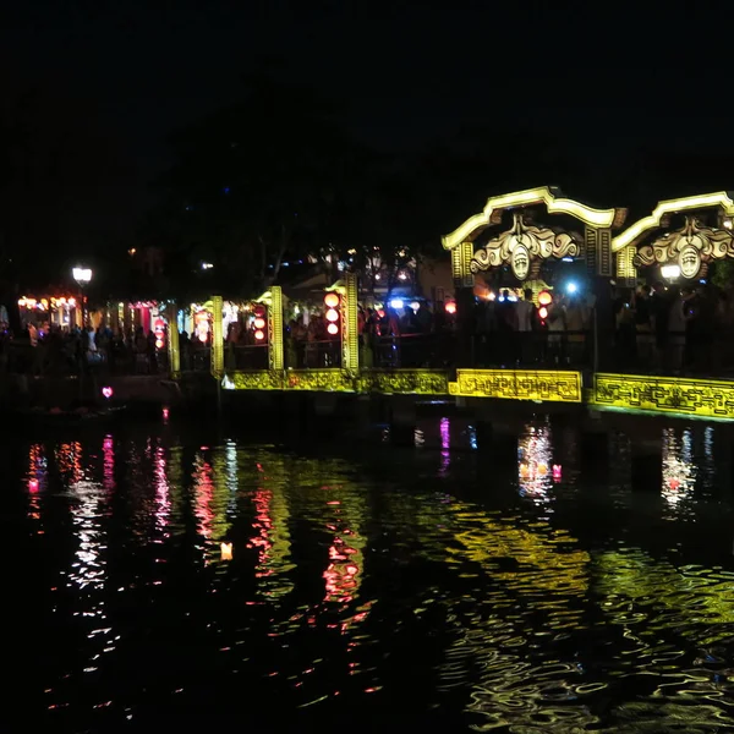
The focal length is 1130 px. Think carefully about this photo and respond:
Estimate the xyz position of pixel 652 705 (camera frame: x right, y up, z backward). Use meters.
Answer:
(1.92, -2.28, -7.64)

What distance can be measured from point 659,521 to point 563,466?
5405mm

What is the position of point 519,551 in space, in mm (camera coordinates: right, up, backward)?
(1726, -2087, -12859)

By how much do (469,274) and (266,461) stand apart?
19.6 feet

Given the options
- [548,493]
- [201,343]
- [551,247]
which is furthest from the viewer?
[201,343]

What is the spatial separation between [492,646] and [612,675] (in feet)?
3.68

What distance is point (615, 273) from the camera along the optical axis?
20562 millimetres

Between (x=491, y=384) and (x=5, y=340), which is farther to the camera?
(x=5, y=340)

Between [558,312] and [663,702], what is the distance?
713 inches

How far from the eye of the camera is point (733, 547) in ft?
41.9

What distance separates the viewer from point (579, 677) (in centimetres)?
826

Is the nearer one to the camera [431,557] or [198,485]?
[431,557]

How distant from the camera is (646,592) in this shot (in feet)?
35.4

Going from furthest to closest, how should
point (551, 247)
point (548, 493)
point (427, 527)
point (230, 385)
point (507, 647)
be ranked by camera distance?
1. point (230, 385)
2. point (551, 247)
3. point (548, 493)
4. point (427, 527)
5. point (507, 647)

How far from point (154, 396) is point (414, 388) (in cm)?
1287

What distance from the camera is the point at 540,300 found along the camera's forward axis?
1261 inches

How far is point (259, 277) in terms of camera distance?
130ft

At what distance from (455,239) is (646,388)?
21.1 feet

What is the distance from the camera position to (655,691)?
25.9 feet

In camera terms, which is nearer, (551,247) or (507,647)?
(507,647)

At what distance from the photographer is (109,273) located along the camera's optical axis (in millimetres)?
44469

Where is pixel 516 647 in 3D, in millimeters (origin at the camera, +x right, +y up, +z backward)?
(1188, -2225, -8992)

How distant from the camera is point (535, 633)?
30.8 feet
